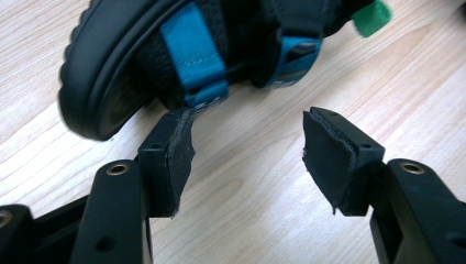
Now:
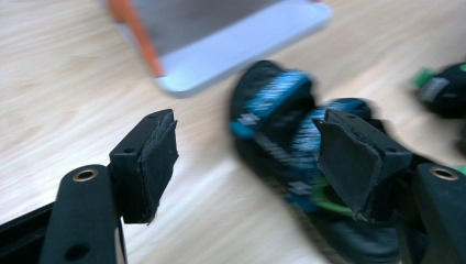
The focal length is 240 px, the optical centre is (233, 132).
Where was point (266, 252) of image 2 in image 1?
[243, 138]
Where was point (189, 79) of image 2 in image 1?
out of view
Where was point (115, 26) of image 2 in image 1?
out of view
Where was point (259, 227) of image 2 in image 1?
[235, 113]
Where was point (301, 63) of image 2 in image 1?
out of view
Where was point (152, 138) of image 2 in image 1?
on the gripper
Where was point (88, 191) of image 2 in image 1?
on the gripper
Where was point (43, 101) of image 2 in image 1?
out of view
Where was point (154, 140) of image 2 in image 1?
on the gripper
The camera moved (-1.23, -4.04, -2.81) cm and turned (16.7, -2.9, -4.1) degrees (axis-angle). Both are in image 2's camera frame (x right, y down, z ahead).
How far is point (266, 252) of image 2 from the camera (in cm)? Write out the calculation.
In image 1: (243, 138)
Lens distortion: small
Without the rotation = (243, 138) rotated by (-16.7, 2.9, 4.1) degrees = (253, 212)
Shift in y = 212 - 252 = -40 px
Pixels from centre = 212 - 132 = 80 px
Depth = (focal length * move down - pixels from centre * move ahead) / shift = (240 * (-4.04) - 80 * (-2.81)) / (-40) = (-969.6 - (-224.8)) / (-40) = -744.8 / (-40) = 18.6 cm
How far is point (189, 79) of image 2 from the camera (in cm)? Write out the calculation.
In image 1: out of view, so can't triangulate
Depth by eye ~ 25.0 cm
